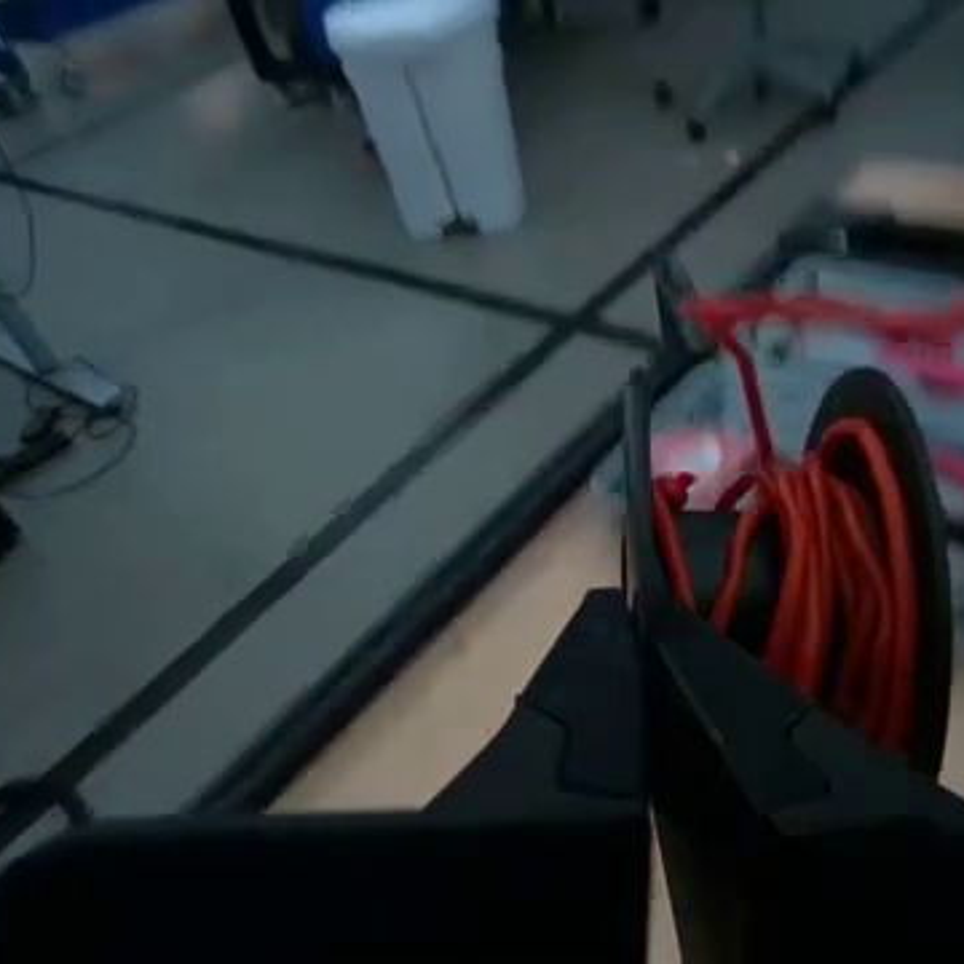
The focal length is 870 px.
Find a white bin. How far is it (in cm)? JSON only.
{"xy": [413, 44], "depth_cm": 214.3}
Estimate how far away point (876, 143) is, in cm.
247.4
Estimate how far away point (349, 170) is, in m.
3.122
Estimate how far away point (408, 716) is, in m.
0.404
